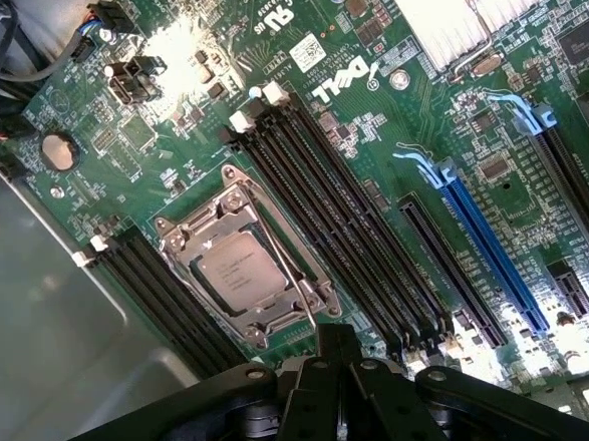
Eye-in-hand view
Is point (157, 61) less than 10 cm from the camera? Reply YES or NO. NO.
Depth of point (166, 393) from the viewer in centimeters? Roughly 25.3 cm.
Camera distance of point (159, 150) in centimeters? Roughly 21.0 cm.
